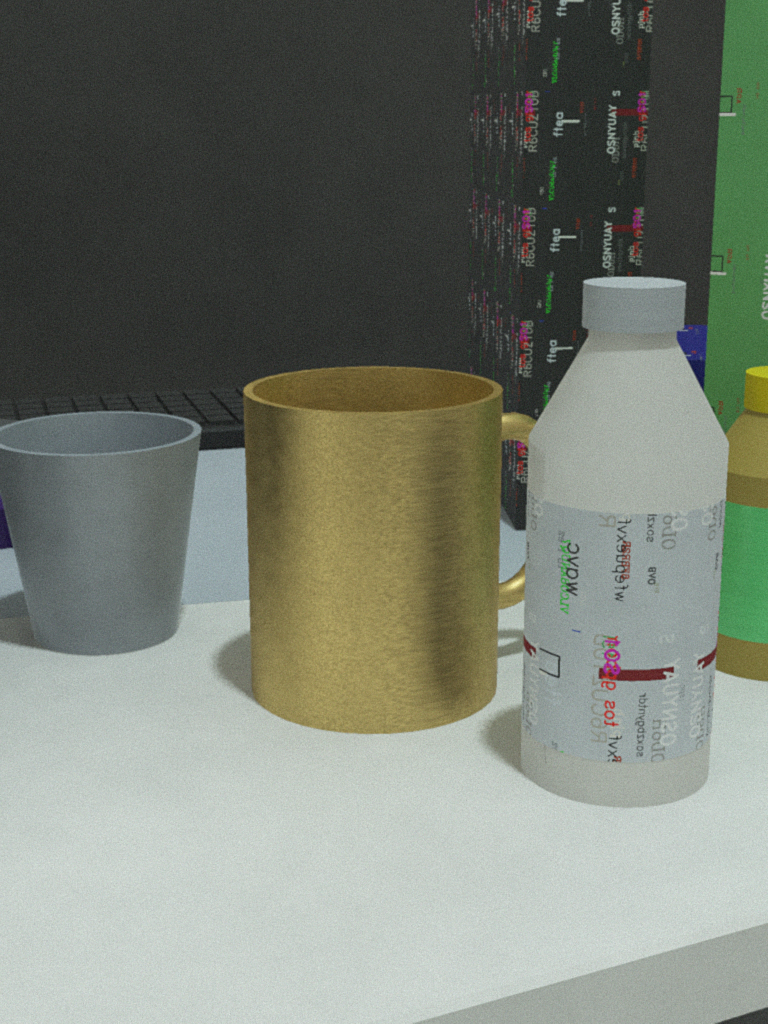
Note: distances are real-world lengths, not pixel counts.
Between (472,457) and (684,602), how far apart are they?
93mm

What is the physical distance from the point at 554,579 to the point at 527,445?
11.8cm

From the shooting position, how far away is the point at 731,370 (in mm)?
592

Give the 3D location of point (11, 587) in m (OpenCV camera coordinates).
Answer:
(-0.167, 0.034, 0.651)

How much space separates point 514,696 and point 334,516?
0.342 ft

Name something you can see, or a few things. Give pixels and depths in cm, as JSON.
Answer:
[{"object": "cup", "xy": [100, 525], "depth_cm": 54.7}]

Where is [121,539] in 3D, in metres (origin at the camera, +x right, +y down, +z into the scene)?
(-0.100, 0.010, 0.552)

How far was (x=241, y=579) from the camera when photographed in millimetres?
661

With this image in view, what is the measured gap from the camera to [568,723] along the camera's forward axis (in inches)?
17.44

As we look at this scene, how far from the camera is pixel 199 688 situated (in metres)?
0.537

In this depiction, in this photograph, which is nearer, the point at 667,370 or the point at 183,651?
the point at 667,370

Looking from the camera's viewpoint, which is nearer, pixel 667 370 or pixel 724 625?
pixel 667 370

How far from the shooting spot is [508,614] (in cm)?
61.5

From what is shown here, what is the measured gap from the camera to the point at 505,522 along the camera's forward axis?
0.752 metres

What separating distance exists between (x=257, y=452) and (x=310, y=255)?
2.832 feet

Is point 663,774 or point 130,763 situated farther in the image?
point 130,763

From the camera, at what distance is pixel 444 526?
0.484 metres

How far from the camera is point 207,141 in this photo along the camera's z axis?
4.149ft
